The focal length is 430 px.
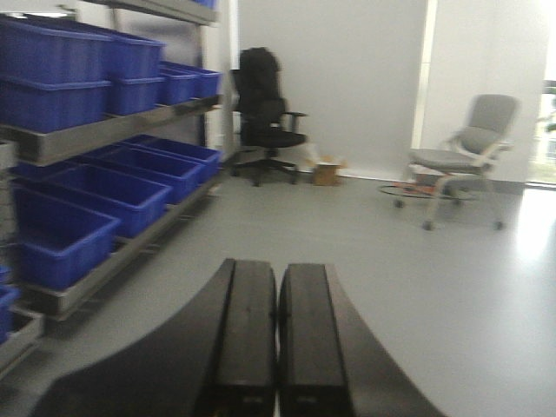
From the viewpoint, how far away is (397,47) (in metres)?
3.790

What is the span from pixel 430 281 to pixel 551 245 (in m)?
1.003

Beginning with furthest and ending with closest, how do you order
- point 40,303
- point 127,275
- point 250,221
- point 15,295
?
point 250,221
point 127,275
point 40,303
point 15,295

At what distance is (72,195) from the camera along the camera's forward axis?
1.863m

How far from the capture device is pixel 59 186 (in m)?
1.820

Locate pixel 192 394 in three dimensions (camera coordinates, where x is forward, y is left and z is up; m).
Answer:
(0.066, 0.011, -0.031)

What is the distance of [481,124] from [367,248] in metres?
1.333

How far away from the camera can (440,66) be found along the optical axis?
3.715 meters

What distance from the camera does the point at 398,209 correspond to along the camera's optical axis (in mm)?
3164

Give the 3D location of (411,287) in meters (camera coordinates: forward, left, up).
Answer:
(2.077, -0.692, -0.472)

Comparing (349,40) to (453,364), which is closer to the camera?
(453,364)

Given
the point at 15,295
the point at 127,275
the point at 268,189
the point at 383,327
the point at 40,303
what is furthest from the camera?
the point at 268,189

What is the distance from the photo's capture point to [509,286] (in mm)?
2099

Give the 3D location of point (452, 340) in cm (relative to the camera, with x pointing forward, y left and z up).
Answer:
(168.2, -71.8, -59.1)

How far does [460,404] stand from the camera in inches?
54.04

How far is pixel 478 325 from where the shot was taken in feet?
5.852

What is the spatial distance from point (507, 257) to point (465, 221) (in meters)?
0.561

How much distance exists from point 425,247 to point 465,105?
5.815 ft

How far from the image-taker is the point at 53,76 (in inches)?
45.86

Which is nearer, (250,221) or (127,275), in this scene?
(127,275)

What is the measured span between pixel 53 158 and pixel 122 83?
483mm

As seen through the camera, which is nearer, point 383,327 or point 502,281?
point 383,327

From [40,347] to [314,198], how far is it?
2262mm
